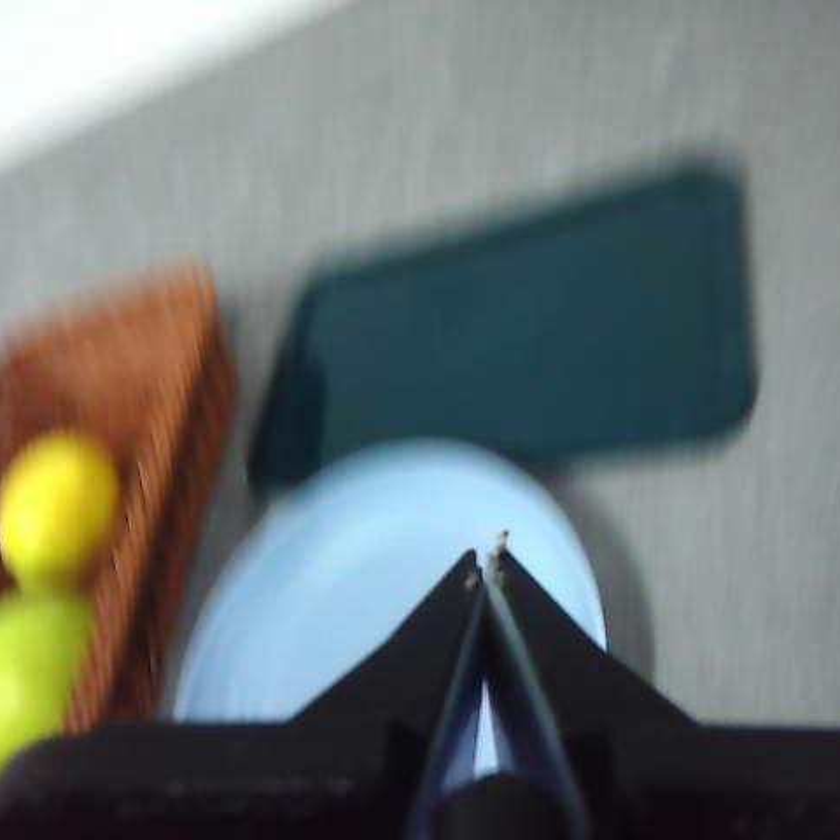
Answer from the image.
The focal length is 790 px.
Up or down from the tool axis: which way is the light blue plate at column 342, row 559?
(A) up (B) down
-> B
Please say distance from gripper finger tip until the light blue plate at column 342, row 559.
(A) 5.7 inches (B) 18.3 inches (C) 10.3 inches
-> C
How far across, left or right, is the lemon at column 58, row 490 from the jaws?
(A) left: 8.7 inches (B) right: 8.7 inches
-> A
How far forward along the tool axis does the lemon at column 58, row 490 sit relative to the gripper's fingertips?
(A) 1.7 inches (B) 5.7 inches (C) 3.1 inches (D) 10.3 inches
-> D
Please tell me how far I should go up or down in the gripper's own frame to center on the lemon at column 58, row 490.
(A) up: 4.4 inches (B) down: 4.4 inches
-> B
